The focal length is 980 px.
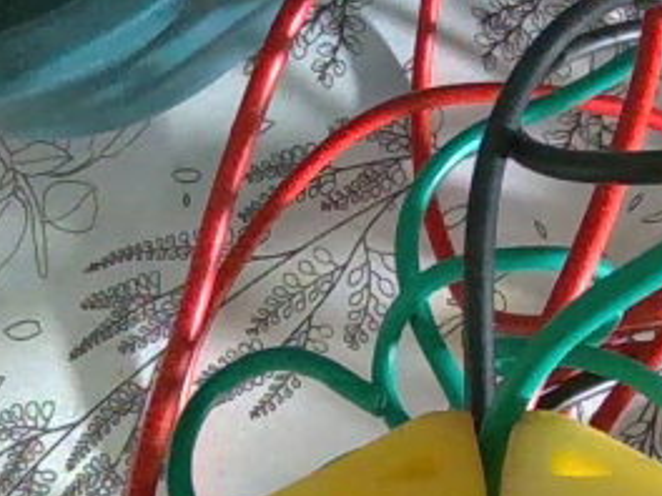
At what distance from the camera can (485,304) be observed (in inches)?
3.77

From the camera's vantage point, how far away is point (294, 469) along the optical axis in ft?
0.524

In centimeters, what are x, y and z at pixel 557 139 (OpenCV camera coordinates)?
(3.8, -1.8, 16.1)

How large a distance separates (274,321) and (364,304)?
0.015m

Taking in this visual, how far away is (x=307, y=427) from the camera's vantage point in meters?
0.160

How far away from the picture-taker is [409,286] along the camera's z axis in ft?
0.442

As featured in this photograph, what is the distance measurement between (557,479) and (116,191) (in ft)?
0.349

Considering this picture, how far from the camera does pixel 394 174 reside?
0.163m

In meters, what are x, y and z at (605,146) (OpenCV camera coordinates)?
(0.046, -0.017, 0.159)

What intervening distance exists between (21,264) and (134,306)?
2.0cm

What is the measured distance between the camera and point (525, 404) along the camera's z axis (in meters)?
0.088

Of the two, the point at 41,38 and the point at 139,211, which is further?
the point at 139,211

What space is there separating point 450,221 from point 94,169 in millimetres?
59

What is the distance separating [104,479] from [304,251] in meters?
0.046

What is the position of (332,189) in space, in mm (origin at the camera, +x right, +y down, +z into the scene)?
(1, -10, 164)

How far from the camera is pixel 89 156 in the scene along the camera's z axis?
0.168 m

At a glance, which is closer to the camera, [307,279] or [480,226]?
[480,226]

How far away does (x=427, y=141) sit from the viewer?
0.512 ft

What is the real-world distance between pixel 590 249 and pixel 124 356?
85 millimetres

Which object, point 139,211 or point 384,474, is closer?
point 384,474

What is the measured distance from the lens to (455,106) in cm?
16.2
